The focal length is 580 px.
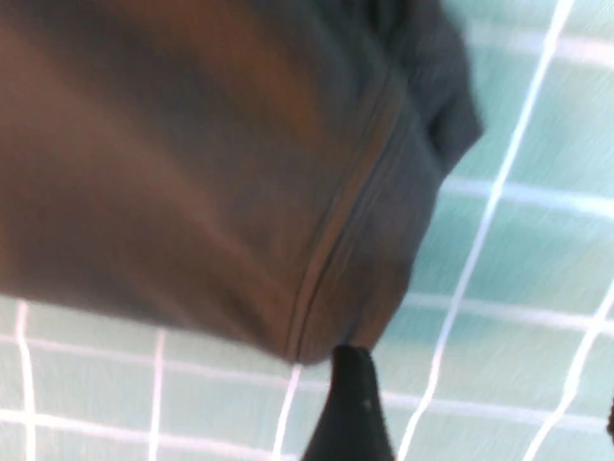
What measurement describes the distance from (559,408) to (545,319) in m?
0.040

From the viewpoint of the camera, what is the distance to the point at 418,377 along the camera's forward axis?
0.209 meters

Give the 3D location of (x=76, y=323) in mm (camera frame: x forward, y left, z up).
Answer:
(202, 81, -33)

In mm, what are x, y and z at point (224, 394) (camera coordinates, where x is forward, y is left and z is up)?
(214, 31, -61)

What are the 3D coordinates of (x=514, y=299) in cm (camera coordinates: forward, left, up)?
(19.2, -6.8, -2.3)

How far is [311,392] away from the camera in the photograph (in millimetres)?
211

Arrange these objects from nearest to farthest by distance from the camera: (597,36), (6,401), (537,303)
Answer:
(597,36) < (537,303) < (6,401)

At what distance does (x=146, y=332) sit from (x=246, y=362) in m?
0.037

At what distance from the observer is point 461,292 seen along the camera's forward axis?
0.191m

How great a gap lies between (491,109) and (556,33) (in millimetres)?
24

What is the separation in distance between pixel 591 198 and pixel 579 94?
0.033 metres

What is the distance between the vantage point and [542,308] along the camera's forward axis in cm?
19.3

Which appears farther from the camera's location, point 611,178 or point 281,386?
point 281,386

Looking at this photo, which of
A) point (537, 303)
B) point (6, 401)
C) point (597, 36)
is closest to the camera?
point (597, 36)

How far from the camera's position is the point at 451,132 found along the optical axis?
16.4 cm

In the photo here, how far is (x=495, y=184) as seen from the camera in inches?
6.81

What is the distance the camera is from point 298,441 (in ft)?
0.730

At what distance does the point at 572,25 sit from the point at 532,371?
115 millimetres

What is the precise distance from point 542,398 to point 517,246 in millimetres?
65

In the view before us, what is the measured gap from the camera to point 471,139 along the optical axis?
16.5cm

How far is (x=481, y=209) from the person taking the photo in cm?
17.7

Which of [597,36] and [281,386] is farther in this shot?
[281,386]

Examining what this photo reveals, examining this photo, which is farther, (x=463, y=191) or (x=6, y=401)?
(x=6, y=401)
